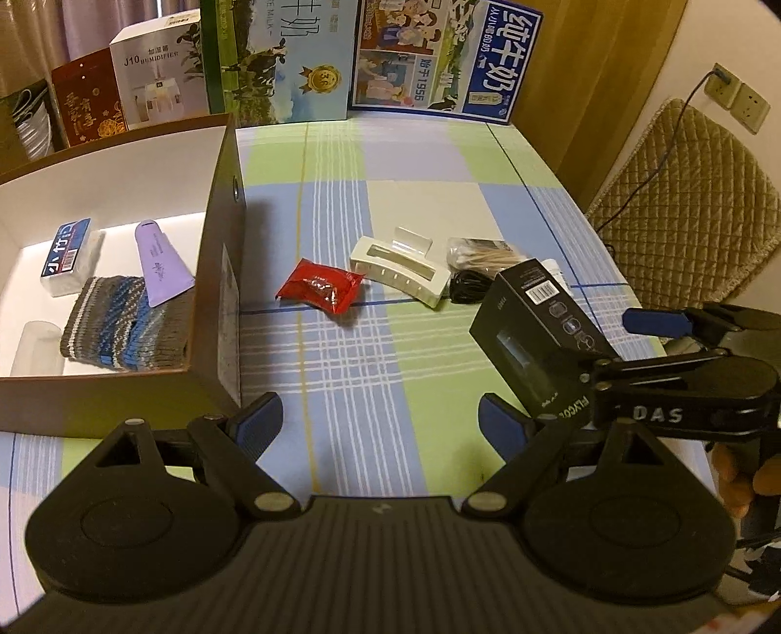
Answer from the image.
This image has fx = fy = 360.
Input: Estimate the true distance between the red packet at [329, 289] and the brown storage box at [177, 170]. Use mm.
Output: 202 mm
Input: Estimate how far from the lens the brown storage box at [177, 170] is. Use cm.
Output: 30.2 cm
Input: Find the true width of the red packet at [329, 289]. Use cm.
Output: 3.5 cm
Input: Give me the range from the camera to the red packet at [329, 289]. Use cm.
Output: 29.0 cm
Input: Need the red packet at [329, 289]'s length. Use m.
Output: 0.059 m
